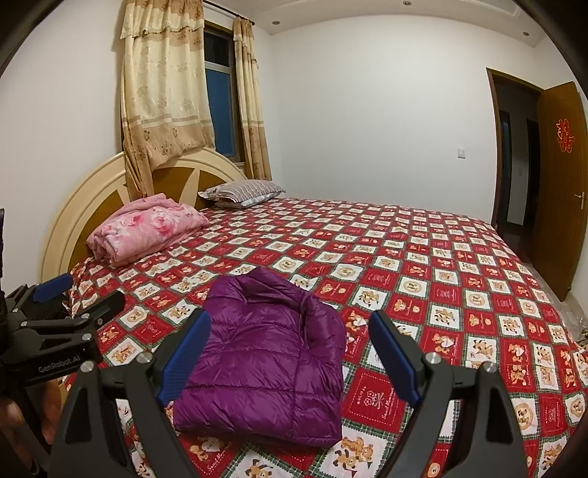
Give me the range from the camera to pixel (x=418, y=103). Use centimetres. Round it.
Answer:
~157 cm.
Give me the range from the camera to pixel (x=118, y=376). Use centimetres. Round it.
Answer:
~6 cm.
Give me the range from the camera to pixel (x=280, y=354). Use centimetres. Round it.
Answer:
~28 cm.
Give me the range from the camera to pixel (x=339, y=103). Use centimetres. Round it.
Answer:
~191 cm.
